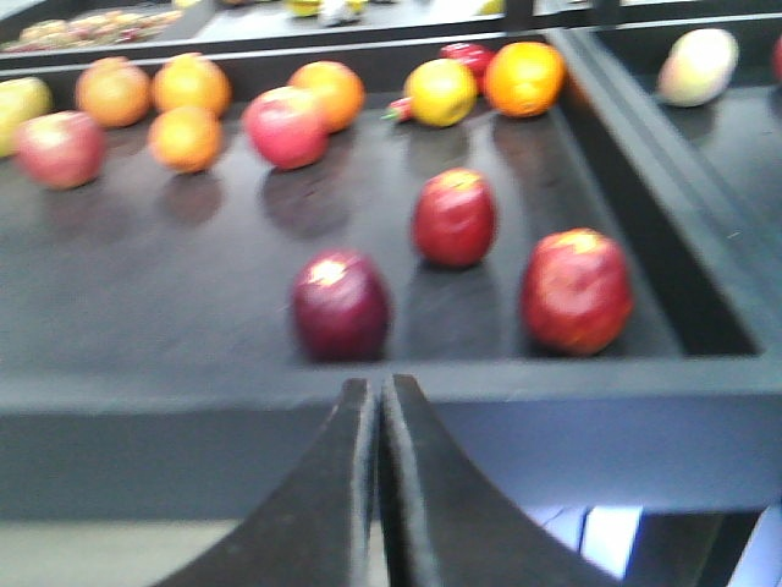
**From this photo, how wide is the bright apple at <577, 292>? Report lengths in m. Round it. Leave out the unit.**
0.08

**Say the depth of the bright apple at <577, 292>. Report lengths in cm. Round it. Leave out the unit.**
40

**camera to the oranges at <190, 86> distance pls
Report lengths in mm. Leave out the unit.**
864

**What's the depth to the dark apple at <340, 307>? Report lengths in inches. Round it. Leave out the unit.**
16

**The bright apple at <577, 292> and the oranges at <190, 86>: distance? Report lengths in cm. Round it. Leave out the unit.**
67

